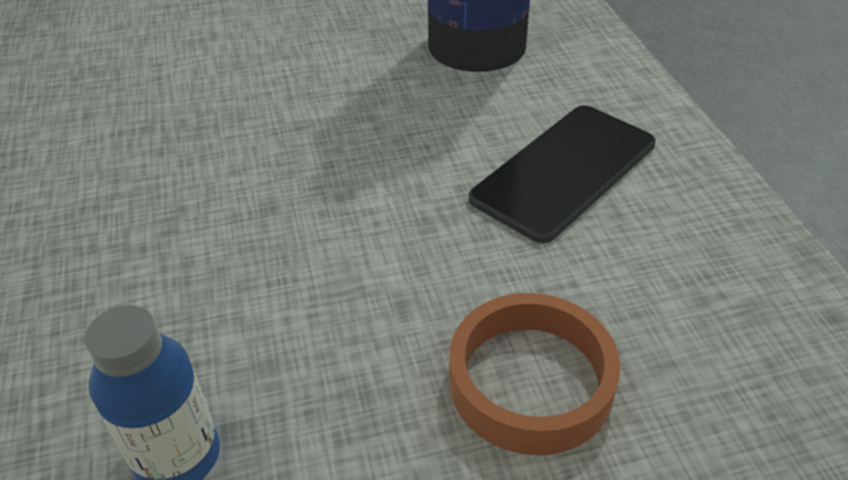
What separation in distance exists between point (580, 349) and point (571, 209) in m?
0.11

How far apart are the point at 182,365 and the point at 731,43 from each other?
6.575ft

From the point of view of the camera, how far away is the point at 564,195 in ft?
1.79

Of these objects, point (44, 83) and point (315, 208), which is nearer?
point (315, 208)

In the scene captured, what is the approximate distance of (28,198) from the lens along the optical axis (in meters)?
0.57

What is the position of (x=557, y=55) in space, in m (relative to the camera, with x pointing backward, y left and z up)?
(-0.689, -0.117, 0.162)

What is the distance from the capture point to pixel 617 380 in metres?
0.42

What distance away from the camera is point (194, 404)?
37.7 centimetres

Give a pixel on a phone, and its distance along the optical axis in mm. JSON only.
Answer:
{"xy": [561, 173], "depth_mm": 563}

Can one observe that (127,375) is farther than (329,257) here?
No

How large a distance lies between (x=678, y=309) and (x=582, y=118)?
0.19 m

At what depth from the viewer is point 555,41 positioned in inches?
27.80

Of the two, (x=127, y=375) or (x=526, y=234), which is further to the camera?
(x=526, y=234)

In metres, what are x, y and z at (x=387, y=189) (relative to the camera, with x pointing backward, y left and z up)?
(-0.567, 0.026, 0.036)

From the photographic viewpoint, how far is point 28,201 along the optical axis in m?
0.56

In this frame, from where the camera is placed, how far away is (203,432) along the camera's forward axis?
39.2cm

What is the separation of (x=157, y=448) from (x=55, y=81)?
0.43 m

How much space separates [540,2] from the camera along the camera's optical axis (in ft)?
2.48
